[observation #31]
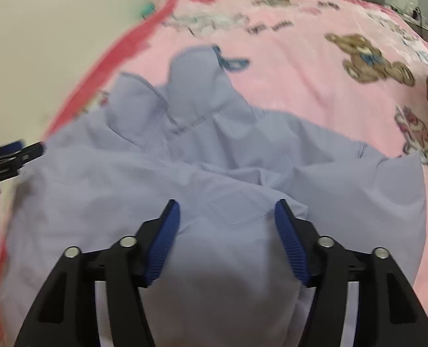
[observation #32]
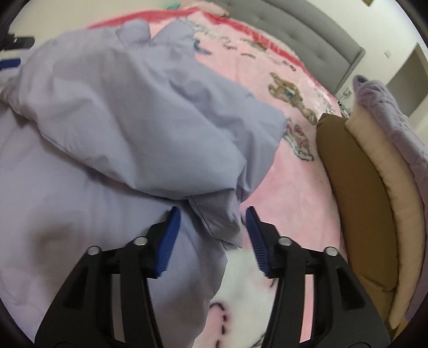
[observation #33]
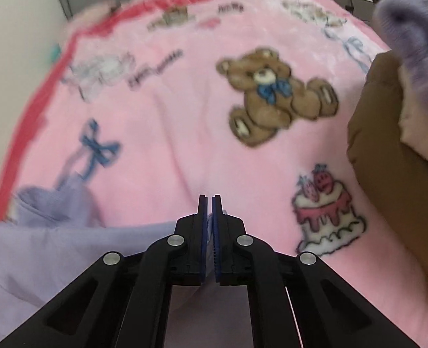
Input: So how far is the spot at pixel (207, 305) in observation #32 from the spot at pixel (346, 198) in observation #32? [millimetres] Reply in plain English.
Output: Approximately 290 mm.
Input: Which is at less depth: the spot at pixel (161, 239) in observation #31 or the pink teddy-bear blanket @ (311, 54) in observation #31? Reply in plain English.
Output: That's the spot at pixel (161, 239) in observation #31.
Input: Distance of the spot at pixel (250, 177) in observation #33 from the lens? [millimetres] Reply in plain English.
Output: Estimated at 246 mm.
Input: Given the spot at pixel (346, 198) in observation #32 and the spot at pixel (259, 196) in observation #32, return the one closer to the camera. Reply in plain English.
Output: The spot at pixel (259, 196) in observation #32, I think.
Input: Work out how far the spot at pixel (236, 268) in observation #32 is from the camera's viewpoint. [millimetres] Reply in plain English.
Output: It's 145 mm away.
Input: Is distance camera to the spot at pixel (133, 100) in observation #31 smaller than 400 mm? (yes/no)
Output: Yes
